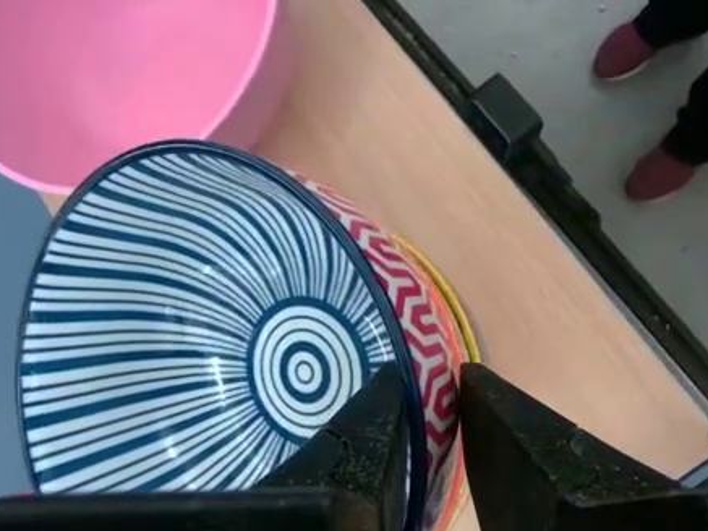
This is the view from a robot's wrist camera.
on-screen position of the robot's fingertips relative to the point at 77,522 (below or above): Above
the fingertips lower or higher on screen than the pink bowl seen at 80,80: Lower
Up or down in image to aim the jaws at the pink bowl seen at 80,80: Up
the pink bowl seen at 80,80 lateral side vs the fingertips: Left
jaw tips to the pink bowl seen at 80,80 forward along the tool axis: 17.0cm
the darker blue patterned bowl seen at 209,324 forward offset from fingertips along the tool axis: 4.9cm
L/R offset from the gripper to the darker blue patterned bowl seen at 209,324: Left 6.3cm
